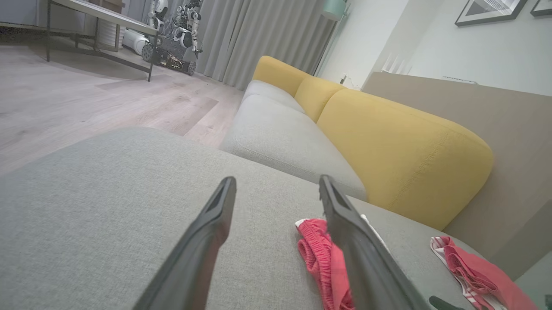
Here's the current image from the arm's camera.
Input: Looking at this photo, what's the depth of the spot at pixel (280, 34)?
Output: 3319 millimetres
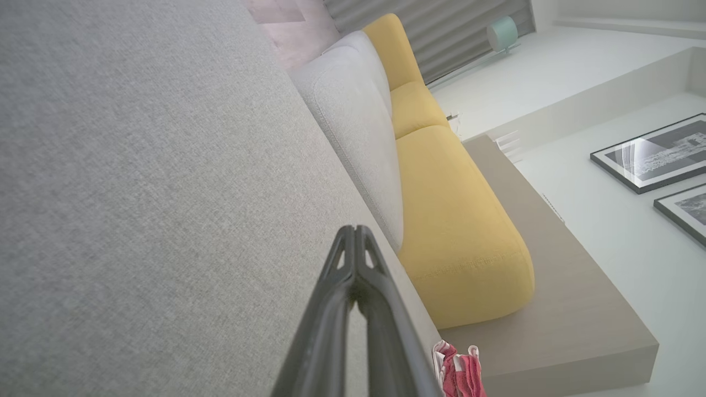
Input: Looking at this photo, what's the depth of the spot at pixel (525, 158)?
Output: 1857 millimetres
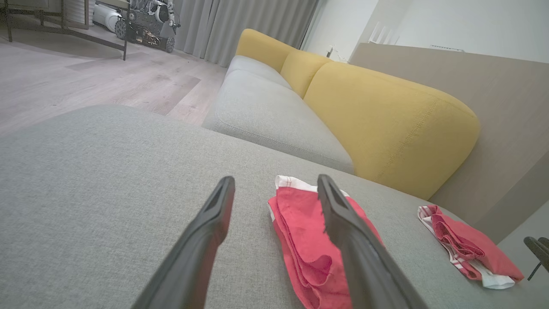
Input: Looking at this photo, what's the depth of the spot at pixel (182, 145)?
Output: 361 millimetres
